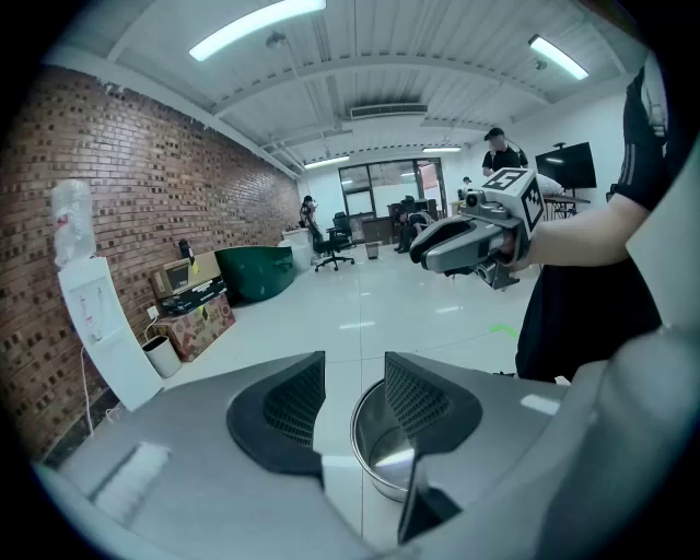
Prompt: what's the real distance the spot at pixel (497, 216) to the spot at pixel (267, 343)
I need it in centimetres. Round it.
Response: ~124 cm

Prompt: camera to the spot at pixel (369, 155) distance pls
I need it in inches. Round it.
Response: ~178 in

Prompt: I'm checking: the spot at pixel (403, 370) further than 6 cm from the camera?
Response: Yep

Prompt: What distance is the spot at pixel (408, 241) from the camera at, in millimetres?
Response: ~2981 mm

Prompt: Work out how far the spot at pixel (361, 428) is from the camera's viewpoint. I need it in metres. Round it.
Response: ~0.25 m

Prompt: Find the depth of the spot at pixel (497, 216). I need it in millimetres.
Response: ~159 mm

